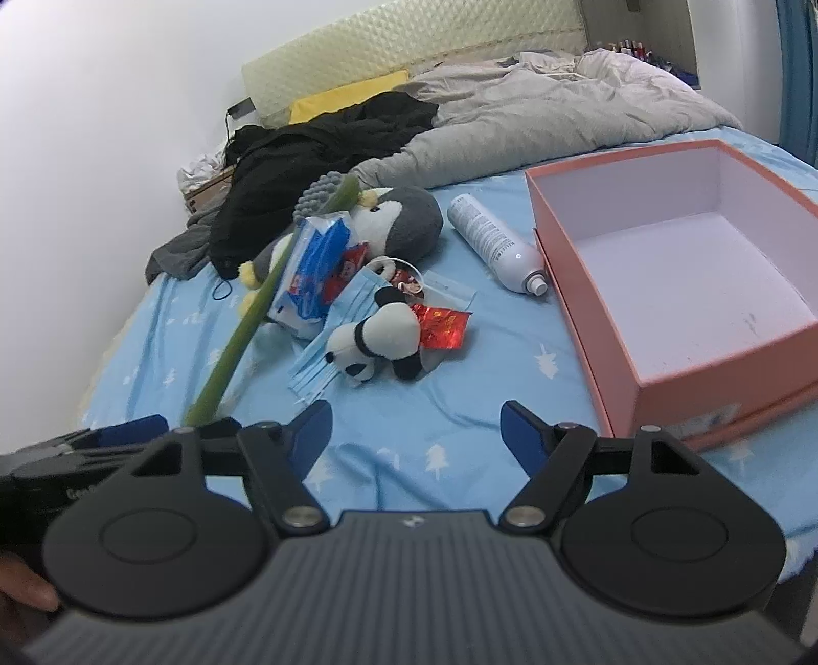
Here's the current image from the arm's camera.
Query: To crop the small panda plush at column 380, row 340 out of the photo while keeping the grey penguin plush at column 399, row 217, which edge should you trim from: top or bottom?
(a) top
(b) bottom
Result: (b)
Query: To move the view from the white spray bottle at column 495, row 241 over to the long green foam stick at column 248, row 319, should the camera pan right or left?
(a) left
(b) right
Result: (a)
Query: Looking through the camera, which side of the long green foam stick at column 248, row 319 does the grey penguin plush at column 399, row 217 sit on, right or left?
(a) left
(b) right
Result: (b)
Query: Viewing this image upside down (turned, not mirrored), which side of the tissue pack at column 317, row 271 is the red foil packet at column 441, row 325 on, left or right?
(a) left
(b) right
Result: (a)
